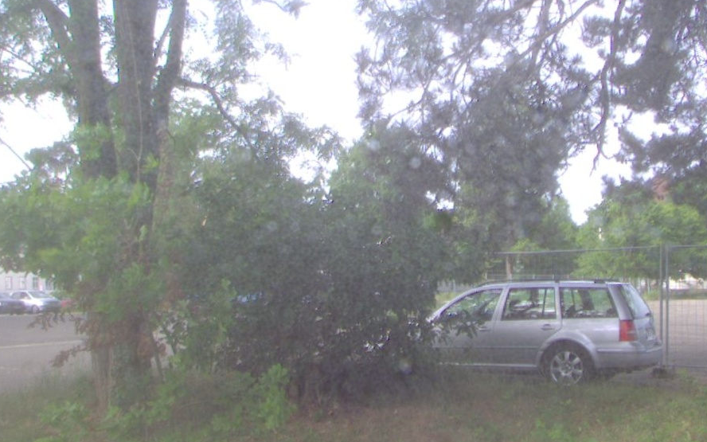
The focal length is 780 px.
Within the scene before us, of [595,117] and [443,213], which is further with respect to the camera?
[443,213]

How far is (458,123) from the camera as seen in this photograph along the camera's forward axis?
8.04 metres

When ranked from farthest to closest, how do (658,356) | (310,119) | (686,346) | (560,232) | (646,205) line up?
(686,346), (646,205), (310,119), (658,356), (560,232)

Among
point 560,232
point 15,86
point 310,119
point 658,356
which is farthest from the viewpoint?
point 310,119

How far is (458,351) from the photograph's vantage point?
9031 millimetres

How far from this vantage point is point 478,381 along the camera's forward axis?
882 cm

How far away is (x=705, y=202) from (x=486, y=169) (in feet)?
17.7

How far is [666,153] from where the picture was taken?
38.8ft

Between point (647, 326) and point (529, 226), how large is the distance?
11.1 feet

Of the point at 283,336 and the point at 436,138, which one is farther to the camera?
the point at 283,336

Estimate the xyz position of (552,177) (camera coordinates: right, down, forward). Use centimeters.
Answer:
(218, -45, 857)

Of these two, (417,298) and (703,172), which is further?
(703,172)

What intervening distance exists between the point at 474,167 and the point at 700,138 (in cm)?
575

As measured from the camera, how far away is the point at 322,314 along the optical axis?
27.9ft

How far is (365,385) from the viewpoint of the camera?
8509mm

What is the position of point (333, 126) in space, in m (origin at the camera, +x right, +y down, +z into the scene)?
(-0.26, -1.26, 11.08)

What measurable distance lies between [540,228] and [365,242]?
6.33 ft

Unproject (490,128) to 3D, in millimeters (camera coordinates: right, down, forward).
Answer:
(1491, -949, 8496)

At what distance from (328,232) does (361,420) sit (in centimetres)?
185

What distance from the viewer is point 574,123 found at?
25.5ft

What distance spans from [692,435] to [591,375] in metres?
3.11

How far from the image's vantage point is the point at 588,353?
10.1m

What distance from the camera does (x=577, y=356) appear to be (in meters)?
10.0
